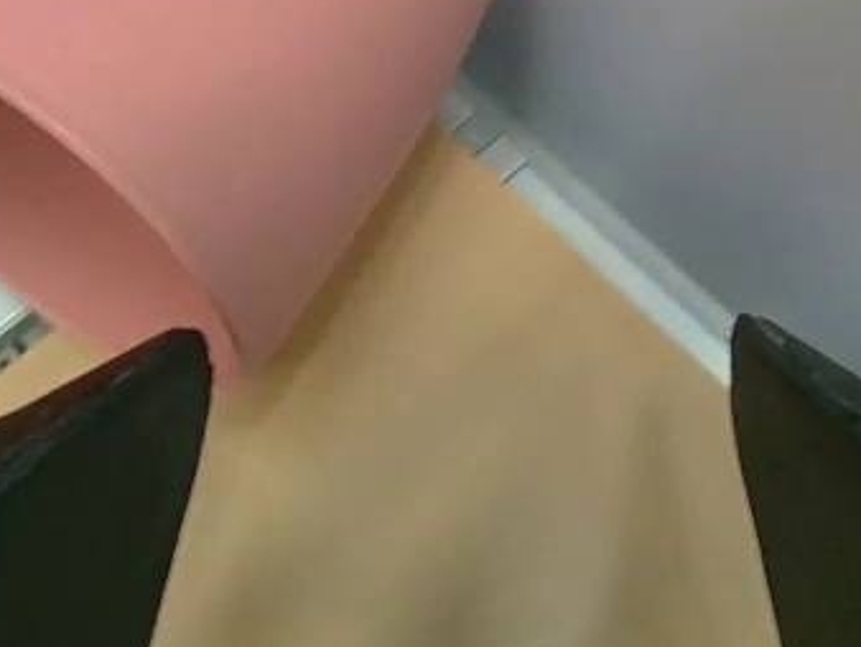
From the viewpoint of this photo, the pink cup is 15.4 centimetres away.
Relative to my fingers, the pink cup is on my left.
